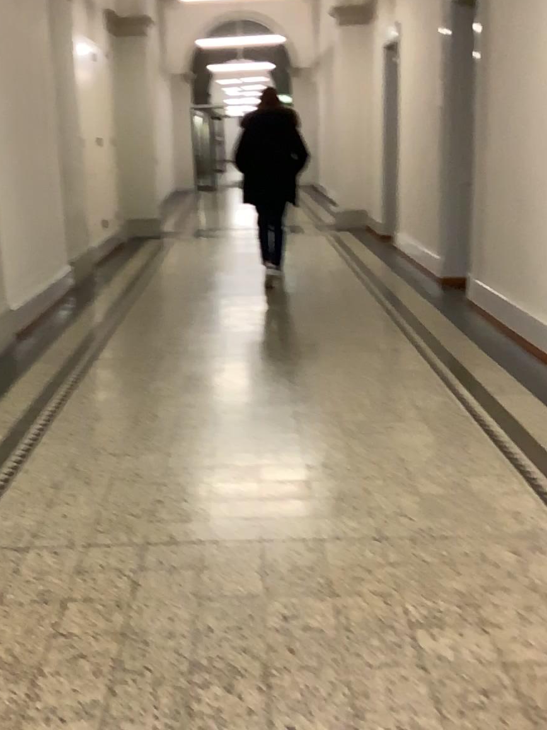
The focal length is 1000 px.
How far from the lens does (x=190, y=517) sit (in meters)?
3.68

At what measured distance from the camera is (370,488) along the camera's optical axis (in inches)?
156

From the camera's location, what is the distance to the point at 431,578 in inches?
124

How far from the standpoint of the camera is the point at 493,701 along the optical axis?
8.16ft

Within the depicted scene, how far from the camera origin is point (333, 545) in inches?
134

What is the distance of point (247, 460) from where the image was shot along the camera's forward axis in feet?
14.1

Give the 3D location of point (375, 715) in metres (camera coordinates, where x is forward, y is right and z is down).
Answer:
(2.43, 0.24, 0.84)

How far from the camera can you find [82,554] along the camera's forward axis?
3.35 m

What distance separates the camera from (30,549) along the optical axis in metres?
3.40

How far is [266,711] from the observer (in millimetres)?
2451
